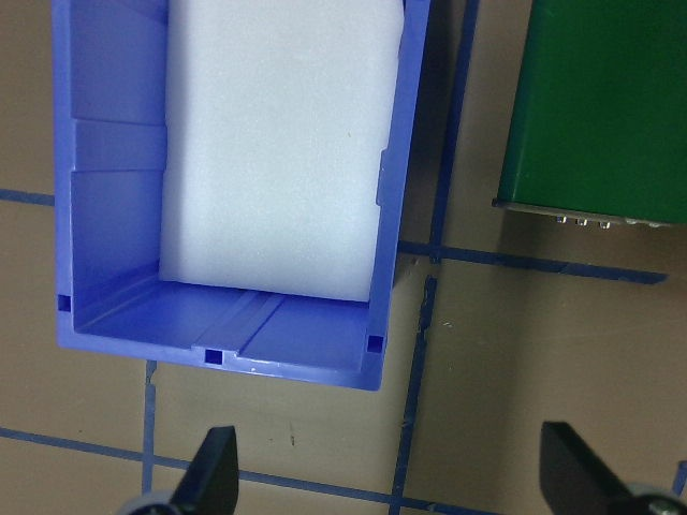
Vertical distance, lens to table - 406 mm
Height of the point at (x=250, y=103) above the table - 29 mm
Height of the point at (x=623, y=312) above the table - 0 mm
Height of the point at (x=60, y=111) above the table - 137 mm
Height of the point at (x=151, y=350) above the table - 138 mm
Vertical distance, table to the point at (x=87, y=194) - 124 mm
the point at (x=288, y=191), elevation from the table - 31 mm
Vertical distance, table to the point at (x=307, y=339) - 100 mm
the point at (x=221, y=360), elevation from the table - 138 mm
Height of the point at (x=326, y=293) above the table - 35 mm
